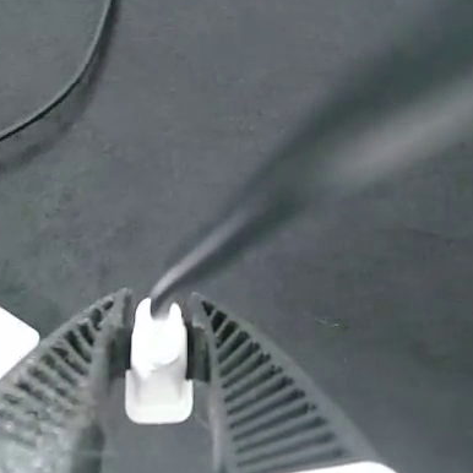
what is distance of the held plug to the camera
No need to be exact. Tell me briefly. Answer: 12 cm, roughly.
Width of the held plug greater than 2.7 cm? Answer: no
